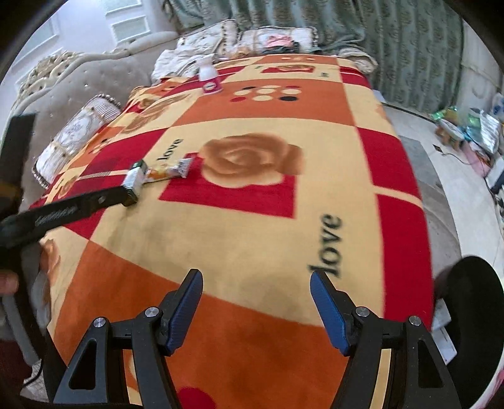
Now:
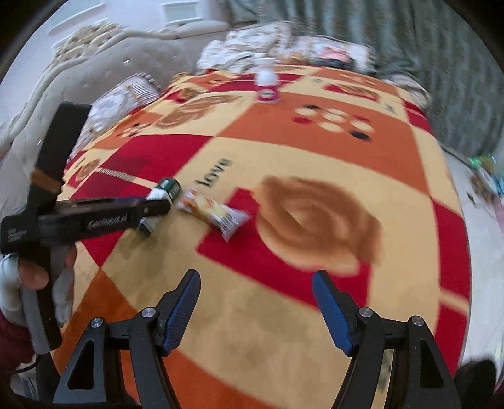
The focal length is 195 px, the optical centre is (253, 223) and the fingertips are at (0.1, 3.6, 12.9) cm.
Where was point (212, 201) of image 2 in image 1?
[169, 167]
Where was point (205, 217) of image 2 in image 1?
[165, 178]
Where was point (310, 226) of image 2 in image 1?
[242, 162]
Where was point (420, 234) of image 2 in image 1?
[344, 150]
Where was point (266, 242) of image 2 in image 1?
[209, 179]
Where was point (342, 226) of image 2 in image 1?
[267, 157]
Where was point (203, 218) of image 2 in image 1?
[163, 179]
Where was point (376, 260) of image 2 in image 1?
[300, 172]
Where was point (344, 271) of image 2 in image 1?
[271, 182]
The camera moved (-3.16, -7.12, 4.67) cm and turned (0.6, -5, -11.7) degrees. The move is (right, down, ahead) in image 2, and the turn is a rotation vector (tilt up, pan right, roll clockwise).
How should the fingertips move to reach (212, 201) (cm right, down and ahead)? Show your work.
In image 1: (169, 167)
Lens distortion: too large to triangulate
Depth by eye ≈ 18.3 cm
Right of the camera = (x - centre x) · depth / focal length = (212 - 253) · 18.3 / 195 = -3.8 cm
Down from the camera = (y - centre y) · depth / focal length = (201 - 223) · 18.3 / 195 = -2.1 cm
Offset = (right, down, depth) - fingertips = (-3.8, -2.1, 18.3) - (0.1, 3.6, 12.9) = (-3.9, -5.7, 5.4) cm
Between the fingers? no
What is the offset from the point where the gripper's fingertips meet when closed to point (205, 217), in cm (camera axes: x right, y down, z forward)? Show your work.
In image 1: (165, 178)
Lens distortion: too large to triangulate
Depth by eye ≈ 18.1 cm
Right of the camera = (x - centre x) · depth / focal length = (205 - 253) · 18.1 / 195 = -4.5 cm
Down from the camera = (y - centre y) · depth / focal length = (217 - 223) · 18.1 / 195 = -0.6 cm
Offset = (right, down, depth) - fingertips = (-4.5, -0.6, 18.1) - (0.1, 3.6, 12.9) = (-4.6, -4.2, 5.2) cm
Between the fingers? no
